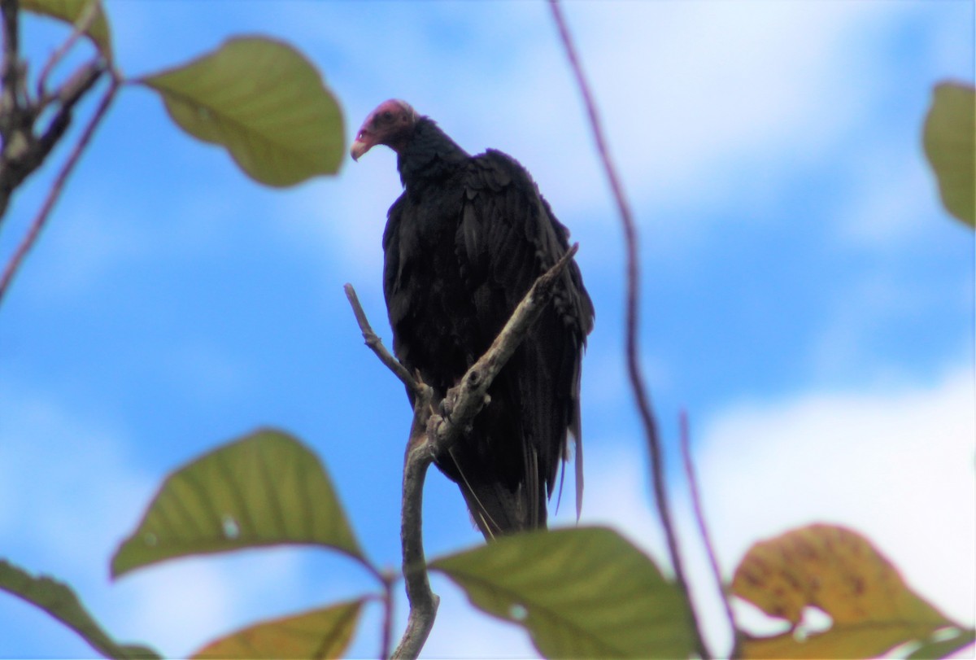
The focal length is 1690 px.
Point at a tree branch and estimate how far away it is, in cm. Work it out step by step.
Pixel: (494, 358)
Opposite edges: (433, 448), (574, 243)
Apparent size = sqrt((574 - 433)^2 + (448 - 243)^2) = 249 px
Real size ≈ 28.8 cm
Depth = focal length * real size / apparent size = 1690 * 28.8 / 249 = 195.5 cm
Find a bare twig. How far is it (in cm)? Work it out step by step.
Pixel: (379, 345)
Opposite edges: (342, 287), (415, 395)
Apparent size = sqrt((415 - 342)^2 + (395 - 287)^2) = 130 px
Real size ≈ 14.8 cm
Depth = focal length * real size / apparent size = 1690 * 14.8 / 130 = 192.4 cm
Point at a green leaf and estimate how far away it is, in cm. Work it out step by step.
Pixel: (242, 504)
Opposite edges: (123, 542), (332, 487)
Apparent size = sqrt((332 - 123)^2 + (542 - 487)^2) = 216 px
Real size ≈ 14.5 cm
Depth = focal length * real size / apparent size = 1690 * 14.5 / 216 = 113.4 cm
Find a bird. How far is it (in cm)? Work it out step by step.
Pixel: (472, 302)
Opposite edges: (405, 102), (542, 528)
Apparent size = sqrt((542 - 405)^2 + (528 - 102)^2) = 447 px
Real size ≈ 68.8 cm
Depth = focal length * real size / apparent size = 1690 * 68.8 / 447 = 260.1 cm
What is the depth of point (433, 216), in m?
2.623
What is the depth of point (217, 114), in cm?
125.2
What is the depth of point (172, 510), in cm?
114.4
